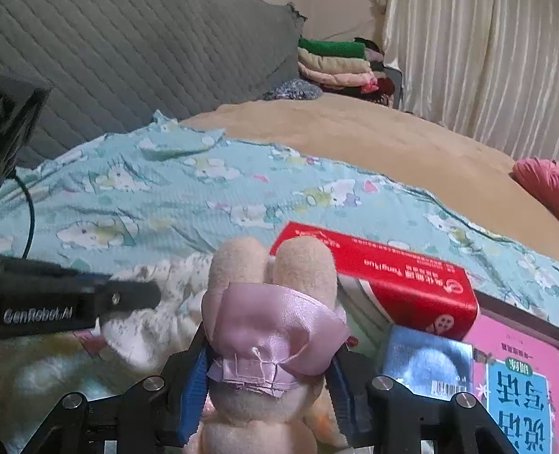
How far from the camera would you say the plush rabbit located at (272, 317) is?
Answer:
~3.4 in
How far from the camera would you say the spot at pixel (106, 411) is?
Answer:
~2.3 in
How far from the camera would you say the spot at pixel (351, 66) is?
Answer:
~62.9 in
